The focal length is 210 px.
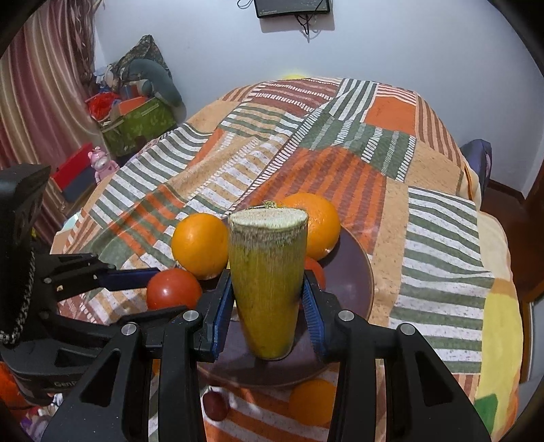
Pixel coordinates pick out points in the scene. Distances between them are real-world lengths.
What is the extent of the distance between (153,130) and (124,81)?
20.07 inches

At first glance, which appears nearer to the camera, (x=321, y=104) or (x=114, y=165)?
(x=321, y=104)

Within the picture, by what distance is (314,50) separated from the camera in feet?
2.772

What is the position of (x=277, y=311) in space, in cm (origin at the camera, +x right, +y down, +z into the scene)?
(0.6, 4.5, 10.3)

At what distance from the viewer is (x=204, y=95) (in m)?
1.249

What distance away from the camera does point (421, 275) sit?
16.2cm

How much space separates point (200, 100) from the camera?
1.287 metres

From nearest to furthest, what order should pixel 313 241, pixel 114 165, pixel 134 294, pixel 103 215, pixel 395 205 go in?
pixel 313 241, pixel 134 294, pixel 395 205, pixel 103 215, pixel 114 165

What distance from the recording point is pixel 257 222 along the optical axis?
0.301 ft

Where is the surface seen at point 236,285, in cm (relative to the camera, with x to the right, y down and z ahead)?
(-1.5, 3.1, 10.3)

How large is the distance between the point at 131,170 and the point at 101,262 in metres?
0.271

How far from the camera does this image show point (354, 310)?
0.146 metres

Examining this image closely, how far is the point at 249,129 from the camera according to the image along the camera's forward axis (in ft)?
1.336

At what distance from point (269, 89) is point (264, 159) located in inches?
10.72

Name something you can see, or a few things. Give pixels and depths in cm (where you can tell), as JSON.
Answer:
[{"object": "dark purple plate", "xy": [347, 272], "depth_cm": 17.6}, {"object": "big red tomato", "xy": [173, 289], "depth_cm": 14.0}, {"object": "small dark red fruit", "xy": [216, 406]}]

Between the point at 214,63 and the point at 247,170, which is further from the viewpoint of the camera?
the point at 214,63

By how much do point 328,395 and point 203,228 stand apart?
16.2 cm

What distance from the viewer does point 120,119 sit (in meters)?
1.018
